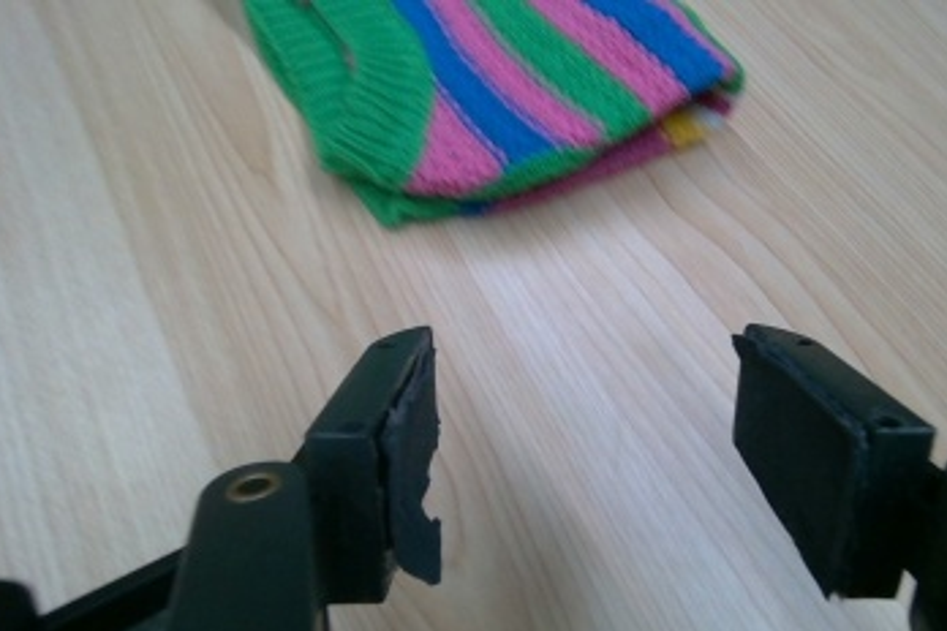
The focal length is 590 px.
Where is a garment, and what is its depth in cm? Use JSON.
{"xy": [477, 101], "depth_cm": 17.9}
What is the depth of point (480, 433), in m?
0.147
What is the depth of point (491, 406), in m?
0.151
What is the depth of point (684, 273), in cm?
17.9
